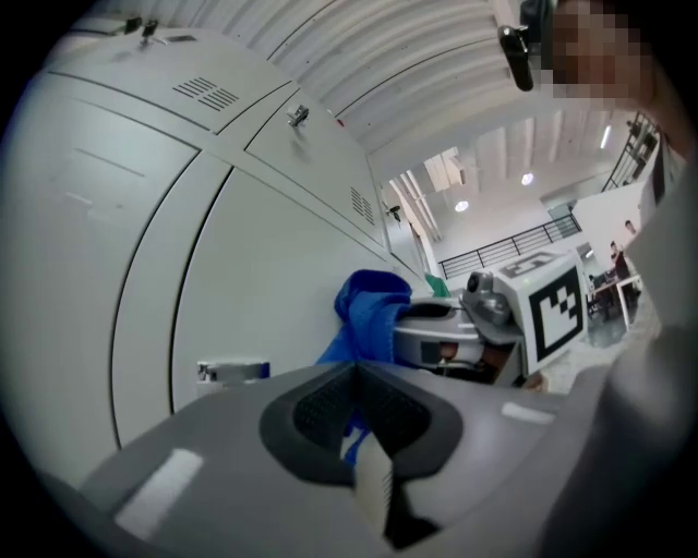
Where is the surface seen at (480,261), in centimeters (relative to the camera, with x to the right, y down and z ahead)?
(456.6, -62.7, 489.9)

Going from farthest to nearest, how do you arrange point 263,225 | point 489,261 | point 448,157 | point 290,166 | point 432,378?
1. point 489,261
2. point 448,157
3. point 290,166
4. point 263,225
5. point 432,378

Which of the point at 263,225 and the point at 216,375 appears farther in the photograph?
the point at 263,225

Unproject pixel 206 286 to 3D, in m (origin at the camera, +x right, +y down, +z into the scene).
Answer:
(-0.083, 0.004, 0.077)

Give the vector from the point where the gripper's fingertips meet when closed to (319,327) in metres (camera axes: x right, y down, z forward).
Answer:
(-0.035, -0.012, 0.025)

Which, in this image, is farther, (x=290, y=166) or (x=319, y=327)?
(x=290, y=166)

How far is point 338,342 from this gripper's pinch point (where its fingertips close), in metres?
0.031

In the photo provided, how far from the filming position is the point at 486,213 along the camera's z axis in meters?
4.554

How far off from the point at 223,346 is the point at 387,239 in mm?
338

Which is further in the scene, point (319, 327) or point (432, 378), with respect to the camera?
point (319, 327)

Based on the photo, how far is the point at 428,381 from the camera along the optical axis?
6.9 cm

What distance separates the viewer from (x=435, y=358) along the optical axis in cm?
10.7

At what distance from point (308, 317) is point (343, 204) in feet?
0.599

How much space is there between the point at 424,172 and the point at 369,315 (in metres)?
5.106

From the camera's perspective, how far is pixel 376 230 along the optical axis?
314 millimetres

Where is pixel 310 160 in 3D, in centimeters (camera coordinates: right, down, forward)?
(-5.8, -17.0, 20.3)

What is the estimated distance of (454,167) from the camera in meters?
3.469

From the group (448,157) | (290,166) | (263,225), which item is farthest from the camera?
(448,157)

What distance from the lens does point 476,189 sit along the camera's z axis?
4116 mm

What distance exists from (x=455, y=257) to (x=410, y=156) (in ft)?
17.285

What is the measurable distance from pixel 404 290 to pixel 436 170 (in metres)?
5.207

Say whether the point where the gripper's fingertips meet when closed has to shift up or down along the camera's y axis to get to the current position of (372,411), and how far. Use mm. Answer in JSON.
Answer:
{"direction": "down", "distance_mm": 29}

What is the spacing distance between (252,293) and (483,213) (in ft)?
22.828

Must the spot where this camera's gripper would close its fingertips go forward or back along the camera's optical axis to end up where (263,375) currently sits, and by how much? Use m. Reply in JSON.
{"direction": "back", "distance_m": 0.023}

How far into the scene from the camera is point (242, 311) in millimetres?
90

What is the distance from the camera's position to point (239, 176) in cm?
10.9

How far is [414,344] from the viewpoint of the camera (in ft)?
0.373
